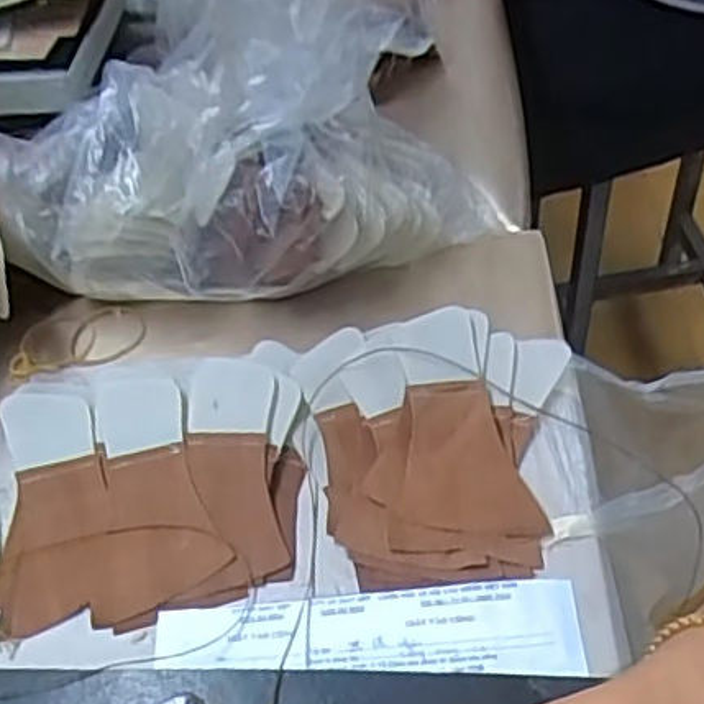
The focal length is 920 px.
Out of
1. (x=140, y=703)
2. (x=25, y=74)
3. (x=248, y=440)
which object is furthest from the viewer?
(x=25, y=74)

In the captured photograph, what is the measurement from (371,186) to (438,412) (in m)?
0.154

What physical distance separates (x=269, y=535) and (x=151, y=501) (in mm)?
67

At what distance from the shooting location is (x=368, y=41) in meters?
0.619

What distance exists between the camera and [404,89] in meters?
0.781

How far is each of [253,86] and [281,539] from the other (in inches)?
10.28

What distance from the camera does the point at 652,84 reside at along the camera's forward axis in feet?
3.266

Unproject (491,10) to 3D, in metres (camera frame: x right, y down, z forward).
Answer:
(0.124, -0.286, 0.876)

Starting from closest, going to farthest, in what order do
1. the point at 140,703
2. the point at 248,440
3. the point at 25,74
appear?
the point at 140,703 < the point at 248,440 < the point at 25,74

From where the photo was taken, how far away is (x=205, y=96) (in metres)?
0.610

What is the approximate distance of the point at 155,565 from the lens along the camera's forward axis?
467mm

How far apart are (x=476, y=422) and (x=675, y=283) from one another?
1.100 metres

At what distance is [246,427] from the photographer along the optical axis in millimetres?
514

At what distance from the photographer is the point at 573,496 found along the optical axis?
19.02 inches

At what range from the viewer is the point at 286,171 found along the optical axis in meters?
0.538

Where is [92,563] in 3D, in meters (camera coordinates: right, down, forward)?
(-0.134, 0.111, 0.473)

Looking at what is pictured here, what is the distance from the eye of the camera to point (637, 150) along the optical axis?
41.73 inches

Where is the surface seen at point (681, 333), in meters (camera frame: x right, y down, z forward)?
(0.537, -0.022, 1.510)

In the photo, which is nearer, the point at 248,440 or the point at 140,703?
the point at 140,703

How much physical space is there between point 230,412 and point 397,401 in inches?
3.69

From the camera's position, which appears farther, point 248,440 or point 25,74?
point 25,74

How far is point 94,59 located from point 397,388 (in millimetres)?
289
